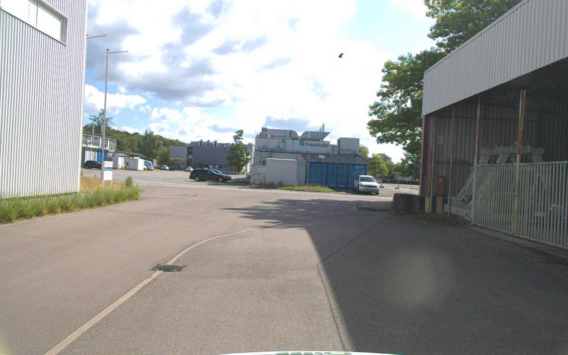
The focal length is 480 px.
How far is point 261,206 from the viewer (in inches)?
813

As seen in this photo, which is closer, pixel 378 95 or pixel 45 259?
pixel 45 259

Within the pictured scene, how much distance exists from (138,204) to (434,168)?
11862mm

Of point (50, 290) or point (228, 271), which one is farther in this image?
point (228, 271)

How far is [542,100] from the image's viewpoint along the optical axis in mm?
20013

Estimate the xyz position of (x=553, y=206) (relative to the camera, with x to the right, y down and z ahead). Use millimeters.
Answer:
(5877, 679, 10604)

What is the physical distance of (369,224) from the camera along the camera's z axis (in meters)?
14.8

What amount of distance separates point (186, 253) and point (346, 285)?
12.7 feet

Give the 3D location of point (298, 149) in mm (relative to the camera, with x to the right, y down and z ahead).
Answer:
(1160, -2766, 54806)

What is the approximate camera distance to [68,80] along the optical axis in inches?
736

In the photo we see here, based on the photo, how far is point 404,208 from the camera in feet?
63.9

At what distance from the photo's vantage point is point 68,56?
1856 centimetres

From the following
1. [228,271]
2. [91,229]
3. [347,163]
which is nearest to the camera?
[228,271]

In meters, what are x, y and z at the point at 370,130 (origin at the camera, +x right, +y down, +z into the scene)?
(5.46, -2.83, 31.77)

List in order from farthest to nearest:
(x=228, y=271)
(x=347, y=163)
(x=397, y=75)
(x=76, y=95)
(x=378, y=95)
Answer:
(x=347, y=163) > (x=378, y=95) > (x=397, y=75) > (x=76, y=95) > (x=228, y=271)

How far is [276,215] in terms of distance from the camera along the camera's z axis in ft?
56.5

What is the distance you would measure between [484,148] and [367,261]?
11.6m

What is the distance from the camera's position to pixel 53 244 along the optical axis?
8981 millimetres

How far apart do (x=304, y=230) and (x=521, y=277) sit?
253 inches

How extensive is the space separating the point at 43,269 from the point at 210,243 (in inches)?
154

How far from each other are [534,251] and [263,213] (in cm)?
987

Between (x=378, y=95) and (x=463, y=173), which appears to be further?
(x=378, y=95)

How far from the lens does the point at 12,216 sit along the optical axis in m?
10.8
